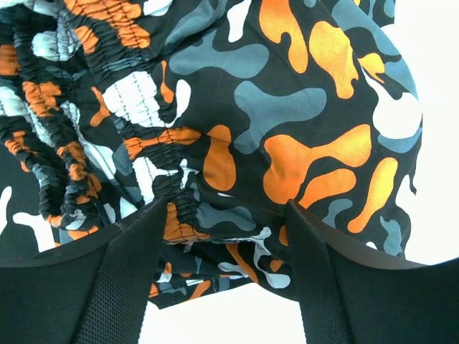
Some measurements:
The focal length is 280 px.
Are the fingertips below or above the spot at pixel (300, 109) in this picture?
below
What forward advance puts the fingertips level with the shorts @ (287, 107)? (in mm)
33 mm
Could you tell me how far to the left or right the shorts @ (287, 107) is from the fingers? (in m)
right 0.031 m
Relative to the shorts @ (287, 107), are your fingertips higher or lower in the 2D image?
lower
